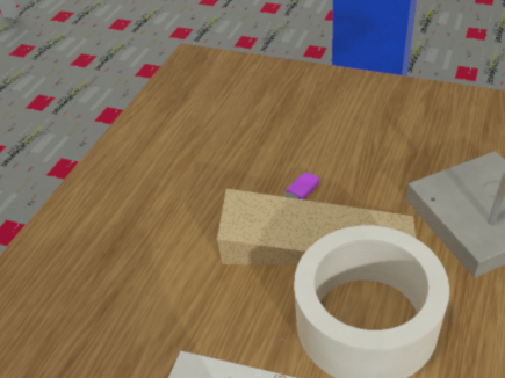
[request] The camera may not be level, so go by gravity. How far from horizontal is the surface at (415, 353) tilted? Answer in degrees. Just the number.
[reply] 90
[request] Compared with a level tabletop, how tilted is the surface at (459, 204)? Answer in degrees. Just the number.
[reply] 0
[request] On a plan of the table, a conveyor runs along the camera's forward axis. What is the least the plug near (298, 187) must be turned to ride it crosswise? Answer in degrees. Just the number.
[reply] 51
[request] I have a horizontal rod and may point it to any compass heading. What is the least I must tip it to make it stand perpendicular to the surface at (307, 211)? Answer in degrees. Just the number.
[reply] 79
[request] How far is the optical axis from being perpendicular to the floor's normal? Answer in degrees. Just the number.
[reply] 43
